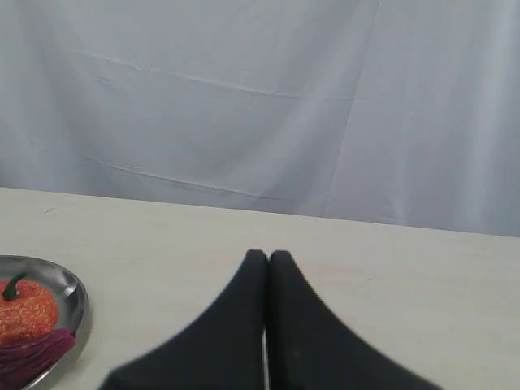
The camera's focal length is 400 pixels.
range to the tangerine near (25, 310) from gripper tips: 33 centimeters.
Camera frame vertical offset sign from the gripper axis for the plate near (69, 294): Down.
the plate near (69, 294) forward distance from tips along the gripper's pointing direction: 27 centimeters.
the plate near (69, 294) left-right relation to gripper: Left.
